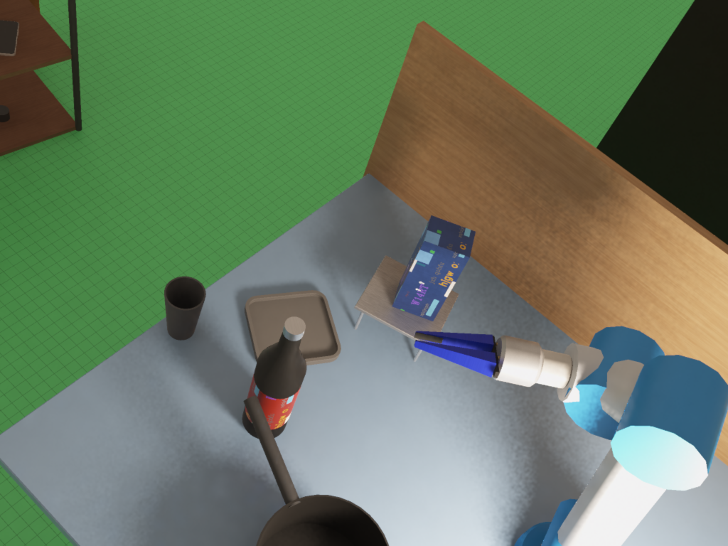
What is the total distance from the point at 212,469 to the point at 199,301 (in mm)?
284

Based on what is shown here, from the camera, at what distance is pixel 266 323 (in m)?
1.47

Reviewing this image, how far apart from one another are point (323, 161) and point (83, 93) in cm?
84.6

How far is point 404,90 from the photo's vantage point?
1.57m

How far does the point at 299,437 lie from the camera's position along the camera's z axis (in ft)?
4.46

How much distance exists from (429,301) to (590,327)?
36.7 centimetres

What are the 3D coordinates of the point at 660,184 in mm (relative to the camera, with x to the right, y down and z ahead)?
(888, -265, 2405)

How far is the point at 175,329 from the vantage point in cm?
137.8

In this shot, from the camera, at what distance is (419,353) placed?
1.48 metres

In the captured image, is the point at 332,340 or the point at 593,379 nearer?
the point at 593,379

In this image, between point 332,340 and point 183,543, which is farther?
point 332,340

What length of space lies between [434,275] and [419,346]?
284 mm

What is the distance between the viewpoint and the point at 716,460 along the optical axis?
5.049 feet

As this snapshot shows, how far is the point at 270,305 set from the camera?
1496 millimetres

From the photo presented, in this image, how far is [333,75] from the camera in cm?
311.0

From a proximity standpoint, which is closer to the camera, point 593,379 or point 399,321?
point 593,379

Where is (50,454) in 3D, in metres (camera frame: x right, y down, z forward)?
(-0.485, 0.281, 1.242)
